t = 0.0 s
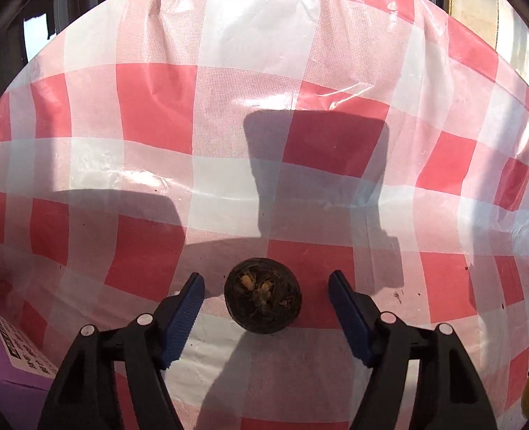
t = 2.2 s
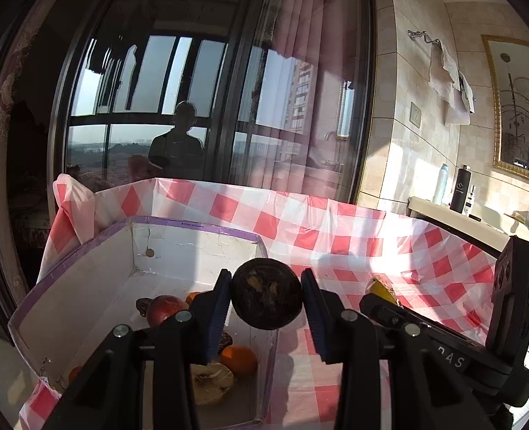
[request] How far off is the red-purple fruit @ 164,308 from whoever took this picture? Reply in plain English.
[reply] Close to 22.8 centimetres.
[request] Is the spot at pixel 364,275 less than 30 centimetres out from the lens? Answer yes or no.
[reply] No.
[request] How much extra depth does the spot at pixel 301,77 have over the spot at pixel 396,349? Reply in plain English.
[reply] My estimate is 56.6 centimetres.
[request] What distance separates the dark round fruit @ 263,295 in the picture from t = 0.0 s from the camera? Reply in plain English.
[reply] Maybe 9.6 centimetres.
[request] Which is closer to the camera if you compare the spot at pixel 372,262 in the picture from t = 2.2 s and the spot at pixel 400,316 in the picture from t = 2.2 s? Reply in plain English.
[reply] Pretty sure it's the spot at pixel 400,316 in the picture from t = 2.2 s.
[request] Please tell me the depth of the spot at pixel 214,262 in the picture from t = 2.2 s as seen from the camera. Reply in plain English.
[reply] It's about 37.9 centimetres away.
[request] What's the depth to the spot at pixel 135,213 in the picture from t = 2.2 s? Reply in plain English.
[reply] About 38.8 centimetres.
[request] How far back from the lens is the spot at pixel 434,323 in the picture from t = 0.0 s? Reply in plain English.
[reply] The camera is 9.6 centimetres from the spot at pixel 434,323 in the picture from t = 0.0 s.
